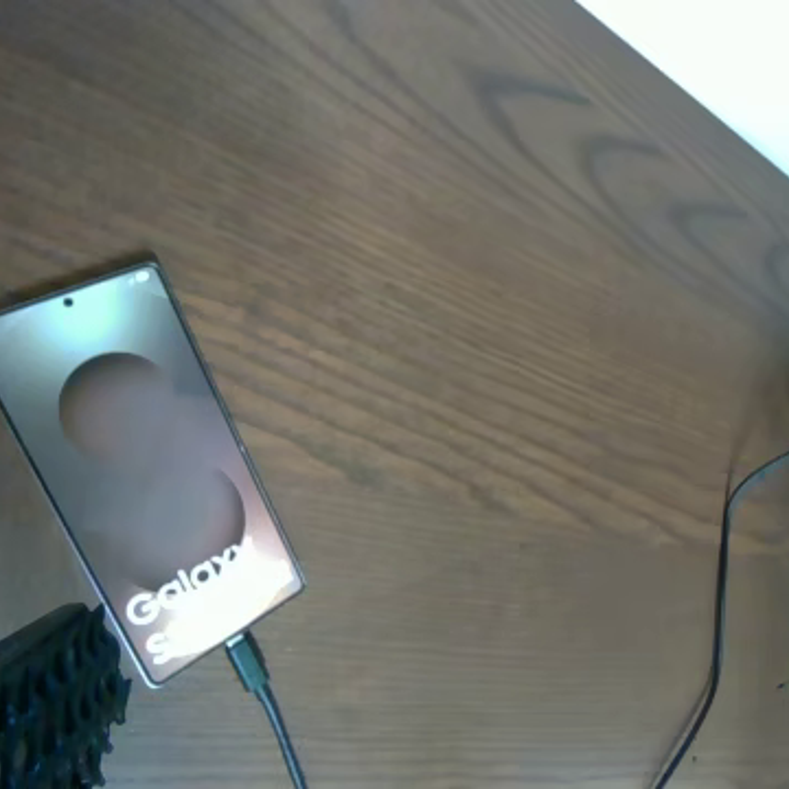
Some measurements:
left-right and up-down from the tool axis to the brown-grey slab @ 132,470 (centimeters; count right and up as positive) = (-13.2, -8.4)
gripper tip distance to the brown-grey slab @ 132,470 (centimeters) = 23.7
